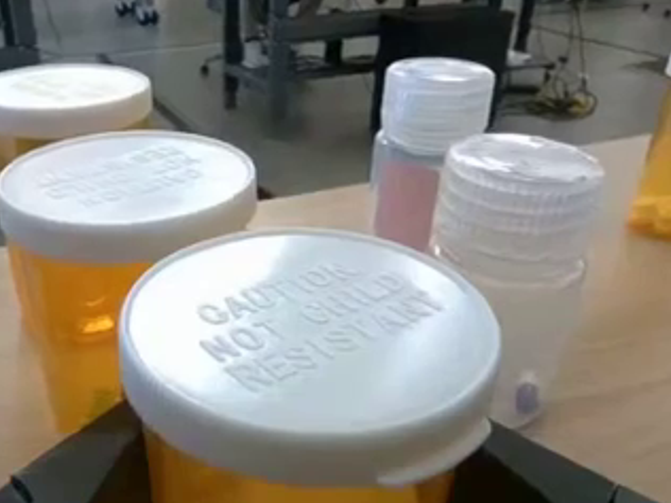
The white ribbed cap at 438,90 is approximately 3.2 cm in width.
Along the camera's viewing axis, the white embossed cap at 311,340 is 8.0 cm out.
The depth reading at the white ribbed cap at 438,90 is 19.9 cm.
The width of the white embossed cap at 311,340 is 4.3 cm.
